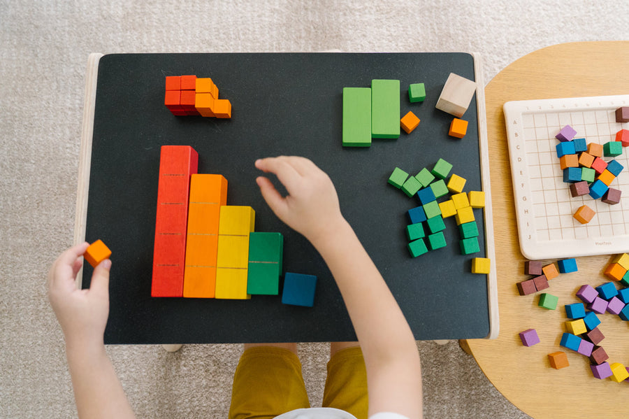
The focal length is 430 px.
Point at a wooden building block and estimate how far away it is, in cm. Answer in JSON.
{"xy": [172, 218], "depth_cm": 54.5}
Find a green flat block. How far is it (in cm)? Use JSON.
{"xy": [356, 117], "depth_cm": 56.9}
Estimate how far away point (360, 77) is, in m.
0.588
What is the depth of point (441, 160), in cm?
56.5
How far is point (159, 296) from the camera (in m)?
0.545
